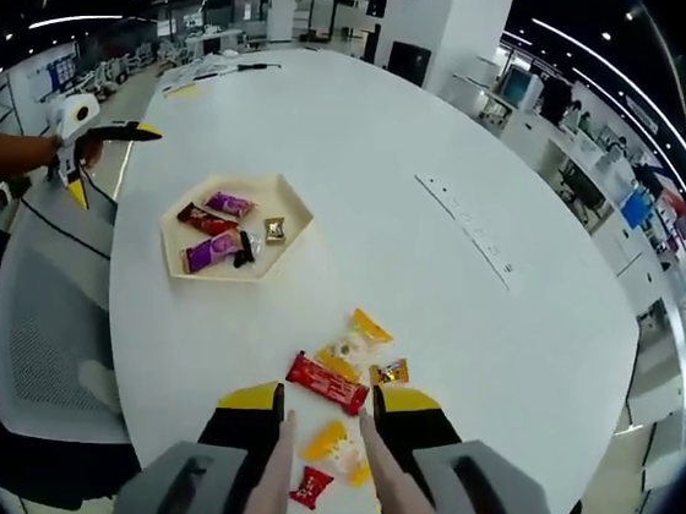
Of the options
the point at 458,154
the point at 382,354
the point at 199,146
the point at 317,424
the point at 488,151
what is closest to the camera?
the point at 317,424

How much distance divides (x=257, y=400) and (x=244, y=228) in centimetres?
29.9

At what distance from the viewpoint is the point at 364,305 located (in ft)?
1.016

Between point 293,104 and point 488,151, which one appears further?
point 488,151

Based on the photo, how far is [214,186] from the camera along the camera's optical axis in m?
0.371

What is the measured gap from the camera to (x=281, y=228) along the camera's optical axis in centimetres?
34.4

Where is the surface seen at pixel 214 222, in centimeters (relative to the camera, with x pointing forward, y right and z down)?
(32.6, -17.7, -5.1)

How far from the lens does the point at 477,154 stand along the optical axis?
650 mm

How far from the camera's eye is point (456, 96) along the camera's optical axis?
2.295 metres

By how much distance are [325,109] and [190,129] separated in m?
0.370

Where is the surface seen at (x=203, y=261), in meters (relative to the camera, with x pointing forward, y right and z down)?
(0.291, -0.174, 0.003)

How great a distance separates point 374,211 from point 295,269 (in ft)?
0.552

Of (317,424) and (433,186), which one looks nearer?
(317,424)

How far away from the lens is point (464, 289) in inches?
13.71

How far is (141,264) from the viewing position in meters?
0.288

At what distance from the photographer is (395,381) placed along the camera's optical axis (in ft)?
0.825

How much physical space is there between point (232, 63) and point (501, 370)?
1.538 metres
